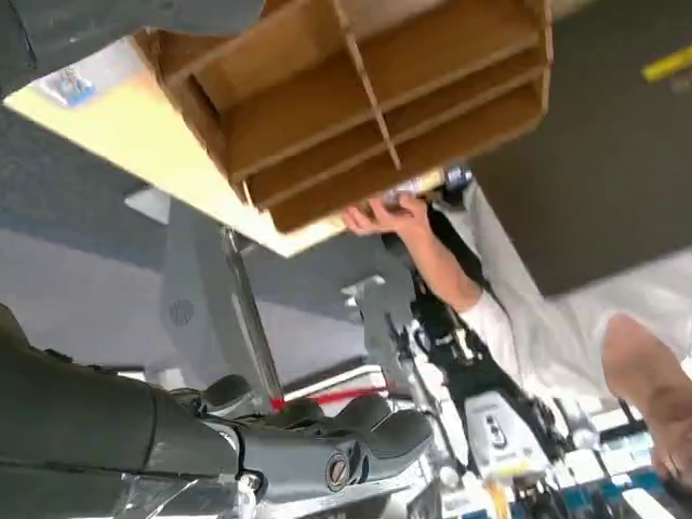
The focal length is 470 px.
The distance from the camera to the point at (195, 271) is 155.2 centimetres.
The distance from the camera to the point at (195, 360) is 146.3 centimetres.
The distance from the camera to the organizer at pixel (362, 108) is 28.8 centimetres.
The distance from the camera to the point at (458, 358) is 221.5 centimetres.
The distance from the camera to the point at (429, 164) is 32.4 centimetres.
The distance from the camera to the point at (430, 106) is 30.5 centimetres.
